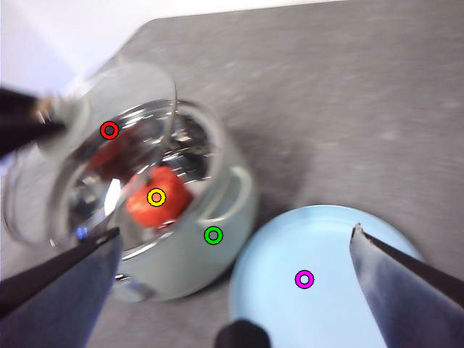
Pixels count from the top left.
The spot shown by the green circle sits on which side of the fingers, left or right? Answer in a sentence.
To bring the tool in line with the spot shown by the green circle, nudge it left.
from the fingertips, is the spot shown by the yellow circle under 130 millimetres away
No.
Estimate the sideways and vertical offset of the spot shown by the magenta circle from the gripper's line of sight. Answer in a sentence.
The horizontal and vertical correction to target the spot shown by the magenta circle is 76 millimetres right and 173 millimetres down.
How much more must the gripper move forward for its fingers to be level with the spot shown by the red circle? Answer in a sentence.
The approach-axis offset between the TCP and the spot shown by the red circle is 316 millimetres.
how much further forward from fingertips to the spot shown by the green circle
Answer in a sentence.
Counting only the direction the gripper points, the spot shown by the green circle is ahead of the jaw tips by 178 millimetres.
